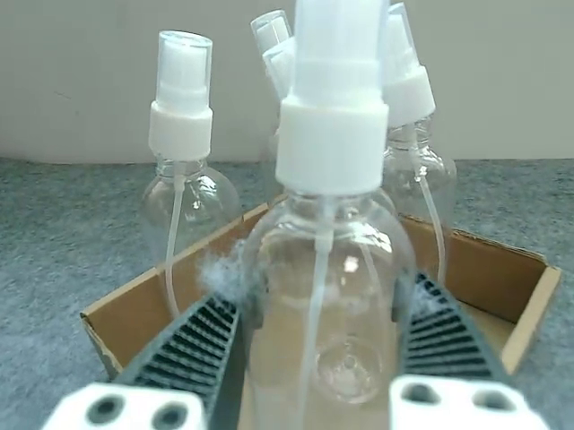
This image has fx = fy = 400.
camera to the box wall at (489,269) distance pls
a: 29.0 centimetres b: 19.7 centimetres
Answer: b: 19.7 centimetres
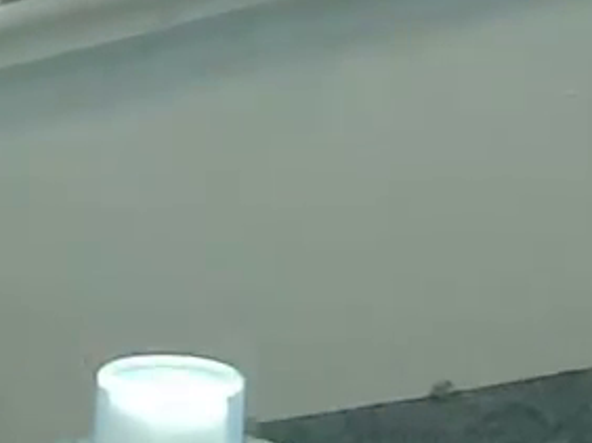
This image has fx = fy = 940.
camera to the surface at (328,399) distance pls
a: 53.5 centimetres b: 82.5 centimetres
Answer: a: 53.5 centimetres
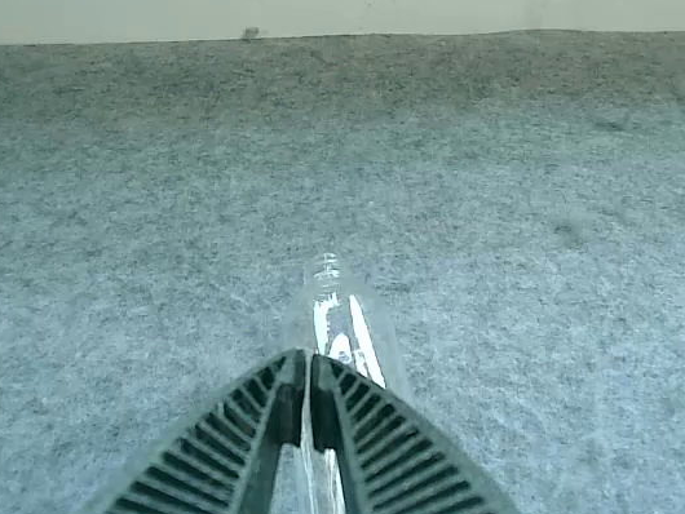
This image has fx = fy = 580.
camera to the grey carpet at (566,200) distance pls
a: 52.5 centimetres b: 30.0 centimetres
Answer: b: 30.0 centimetres
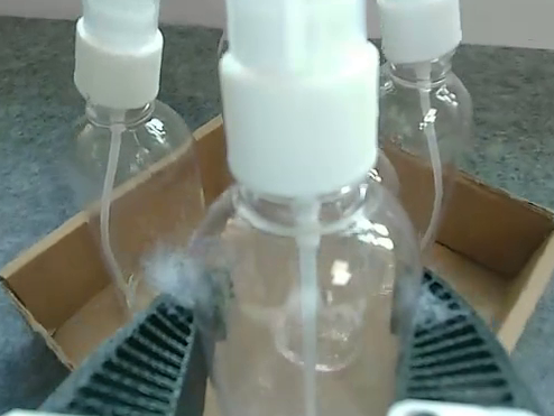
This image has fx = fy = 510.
camera to the cardboard box at (500,241) distance pls
a: 30.7 centimetres b: 21.3 centimetres
Answer: b: 21.3 centimetres
